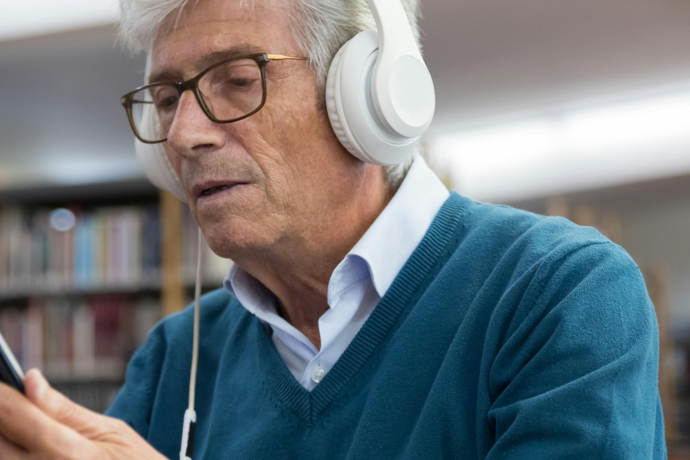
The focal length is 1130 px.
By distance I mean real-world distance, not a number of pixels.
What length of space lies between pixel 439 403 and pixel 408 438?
0.15 ft

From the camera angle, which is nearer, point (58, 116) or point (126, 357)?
point (126, 357)

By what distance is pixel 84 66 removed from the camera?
19.3ft

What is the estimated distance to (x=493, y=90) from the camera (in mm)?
7033

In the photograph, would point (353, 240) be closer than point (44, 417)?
No

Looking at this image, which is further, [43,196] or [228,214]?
[43,196]

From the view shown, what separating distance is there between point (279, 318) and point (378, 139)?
0.21m

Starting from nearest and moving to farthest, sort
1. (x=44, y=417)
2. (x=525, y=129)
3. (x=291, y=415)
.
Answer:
(x=44, y=417) < (x=291, y=415) < (x=525, y=129)

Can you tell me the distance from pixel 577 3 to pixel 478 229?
15.7 ft

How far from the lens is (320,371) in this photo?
1.10 metres

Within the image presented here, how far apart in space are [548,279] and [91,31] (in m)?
4.30

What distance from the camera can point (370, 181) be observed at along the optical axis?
1.21 meters

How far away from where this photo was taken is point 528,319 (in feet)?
3.02

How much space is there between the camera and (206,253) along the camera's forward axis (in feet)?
15.1

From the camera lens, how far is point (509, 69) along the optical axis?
21.8 feet

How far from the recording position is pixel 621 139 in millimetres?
8321

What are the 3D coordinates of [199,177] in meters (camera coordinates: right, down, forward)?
(-0.15, -0.05, 1.15)

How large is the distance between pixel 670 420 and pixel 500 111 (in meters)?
3.32

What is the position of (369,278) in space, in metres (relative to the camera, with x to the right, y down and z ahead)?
(0.02, 0.05, 1.12)

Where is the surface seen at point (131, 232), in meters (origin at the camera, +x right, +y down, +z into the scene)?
(-0.87, 0.01, 4.53)

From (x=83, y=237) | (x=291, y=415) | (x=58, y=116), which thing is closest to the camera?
(x=291, y=415)

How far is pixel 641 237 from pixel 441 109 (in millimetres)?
4395

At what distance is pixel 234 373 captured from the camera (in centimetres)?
120
